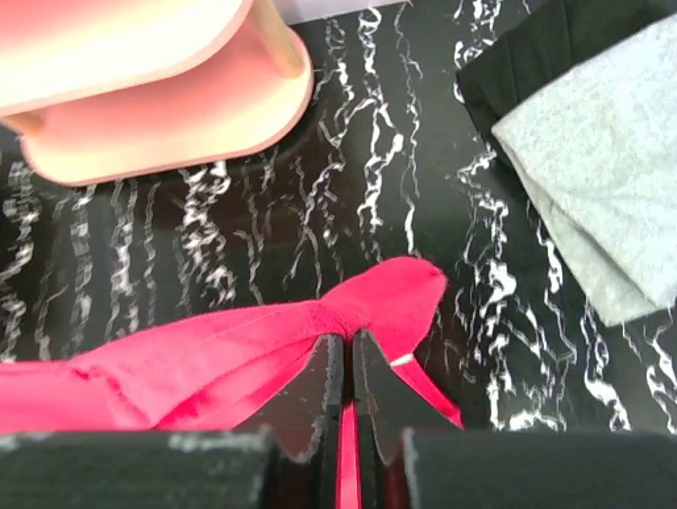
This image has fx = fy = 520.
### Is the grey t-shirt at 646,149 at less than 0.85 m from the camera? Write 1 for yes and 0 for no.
1

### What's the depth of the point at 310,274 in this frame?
about 0.575 m

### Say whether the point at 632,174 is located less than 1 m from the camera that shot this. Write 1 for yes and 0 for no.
1

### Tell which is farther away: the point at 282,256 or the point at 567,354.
the point at 282,256

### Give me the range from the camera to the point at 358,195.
about 0.584 m

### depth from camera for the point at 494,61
about 0.545 m

